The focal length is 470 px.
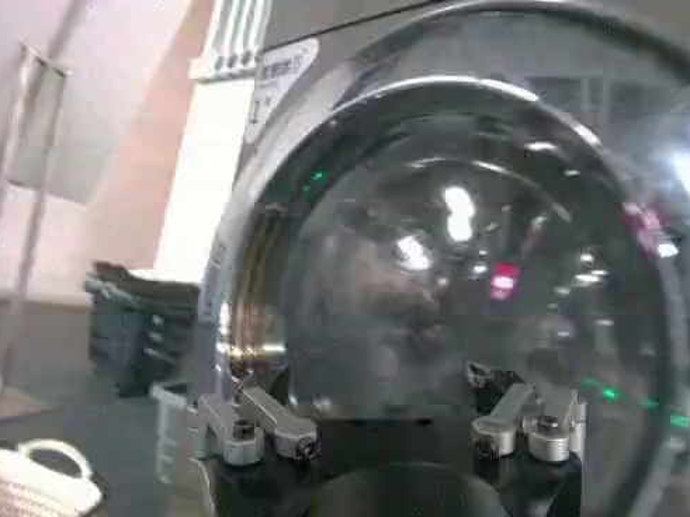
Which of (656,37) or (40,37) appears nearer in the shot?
(656,37)

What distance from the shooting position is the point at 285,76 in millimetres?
592

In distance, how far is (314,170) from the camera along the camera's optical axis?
0.522 meters

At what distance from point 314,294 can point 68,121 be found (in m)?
1.325

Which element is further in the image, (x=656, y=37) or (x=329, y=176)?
(x=329, y=176)

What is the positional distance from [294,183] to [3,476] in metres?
0.629

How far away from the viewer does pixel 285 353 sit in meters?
0.553

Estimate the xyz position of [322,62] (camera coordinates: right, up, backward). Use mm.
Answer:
(-26, 226, -543)

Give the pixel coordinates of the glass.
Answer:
[470, 266]

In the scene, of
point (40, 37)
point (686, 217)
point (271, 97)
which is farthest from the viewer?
point (40, 37)

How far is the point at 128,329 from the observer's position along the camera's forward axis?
1531mm

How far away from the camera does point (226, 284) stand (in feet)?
1.774

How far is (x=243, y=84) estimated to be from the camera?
2.043m

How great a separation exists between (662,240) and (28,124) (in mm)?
1599

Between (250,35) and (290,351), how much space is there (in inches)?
66.15

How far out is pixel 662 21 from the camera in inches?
12.64

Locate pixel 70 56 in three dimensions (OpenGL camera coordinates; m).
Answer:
(-0.809, 0.594, -1.402)

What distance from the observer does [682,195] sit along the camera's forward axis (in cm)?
29.8
